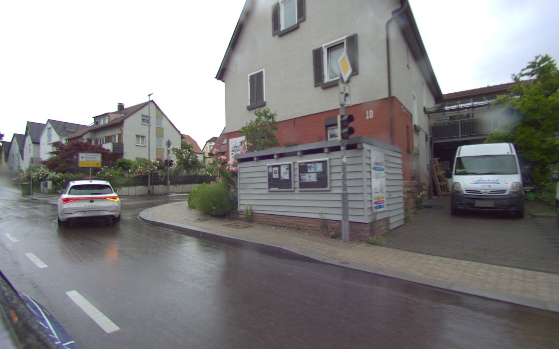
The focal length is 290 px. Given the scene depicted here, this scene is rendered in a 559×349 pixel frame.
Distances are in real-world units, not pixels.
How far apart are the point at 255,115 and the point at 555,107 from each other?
12.4 metres

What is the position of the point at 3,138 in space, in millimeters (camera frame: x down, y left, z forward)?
(-7332, 57966, 61962)

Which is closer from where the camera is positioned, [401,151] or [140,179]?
[401,151]

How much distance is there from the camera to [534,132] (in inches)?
480

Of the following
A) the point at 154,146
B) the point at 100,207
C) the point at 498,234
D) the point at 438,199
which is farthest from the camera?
the point at 154,146

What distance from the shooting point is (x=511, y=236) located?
22.2ft

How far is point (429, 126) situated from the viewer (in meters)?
16.3

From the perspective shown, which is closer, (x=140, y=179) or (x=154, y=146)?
(x=140, y=179)

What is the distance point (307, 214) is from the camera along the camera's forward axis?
7.77 meters

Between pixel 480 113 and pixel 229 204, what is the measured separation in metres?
17.3

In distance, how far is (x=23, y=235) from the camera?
7.62 metres

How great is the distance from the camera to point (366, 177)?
21.9 ft

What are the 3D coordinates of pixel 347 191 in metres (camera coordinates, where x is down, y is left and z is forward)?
(0.41, -1.69, 6.80)

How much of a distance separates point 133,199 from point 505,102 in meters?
23.6

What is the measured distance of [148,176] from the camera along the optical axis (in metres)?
24.1

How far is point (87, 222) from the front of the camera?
27.8 feet

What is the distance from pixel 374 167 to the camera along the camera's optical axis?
7.08 meters

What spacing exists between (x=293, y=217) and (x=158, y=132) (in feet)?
114

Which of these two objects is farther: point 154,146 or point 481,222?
point 154,146

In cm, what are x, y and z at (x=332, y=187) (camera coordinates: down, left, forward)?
(34, -143, 729)

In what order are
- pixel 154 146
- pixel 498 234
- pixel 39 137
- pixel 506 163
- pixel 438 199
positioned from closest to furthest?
1. pixel 498 234
2. pixel 506 163
3. pixel 438 199
4. pixel 154 146
5. pixel 39 137

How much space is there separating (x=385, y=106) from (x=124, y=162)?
96.0ft

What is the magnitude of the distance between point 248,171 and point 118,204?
4212 millimetres
